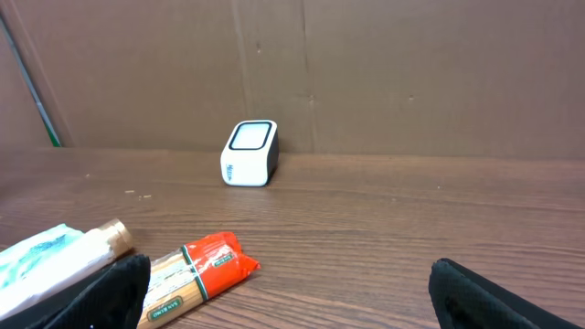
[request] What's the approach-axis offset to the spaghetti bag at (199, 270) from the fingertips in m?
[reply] about 0.167 meters
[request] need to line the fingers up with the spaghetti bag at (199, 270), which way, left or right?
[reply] left
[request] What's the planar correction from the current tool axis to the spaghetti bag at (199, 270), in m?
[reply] left: 0.097 meters and down: 0.164 meters
